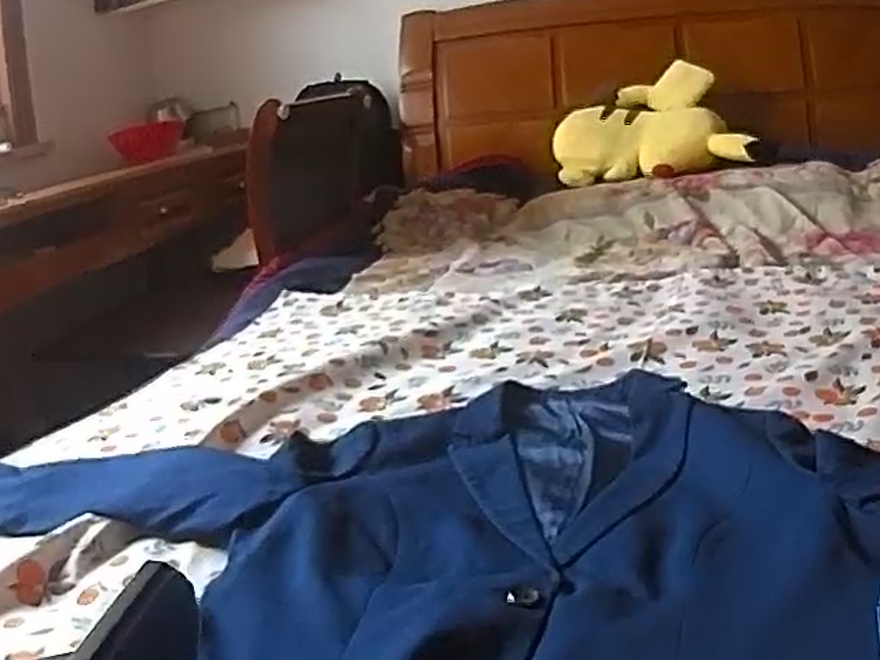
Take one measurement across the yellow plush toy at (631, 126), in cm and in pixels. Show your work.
True span ≈ 38.2 cm
Edges: (553, 142), (712, 110)
Span in pixels = √((712 - 553)² + (142 - 110)²) = 162 px
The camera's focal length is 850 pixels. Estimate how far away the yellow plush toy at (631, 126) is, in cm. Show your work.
Depth = focal length × true span / span in pixels = 850 × 38.2 / 162 = 200.4 cm
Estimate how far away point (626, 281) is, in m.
1.308
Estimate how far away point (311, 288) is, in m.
1.460
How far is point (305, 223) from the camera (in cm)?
168.6
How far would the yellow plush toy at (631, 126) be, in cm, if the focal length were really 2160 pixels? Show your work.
Depth = focal length × true span / span in pixels = 2160 × 38.2 / 162 = 509.3 cm
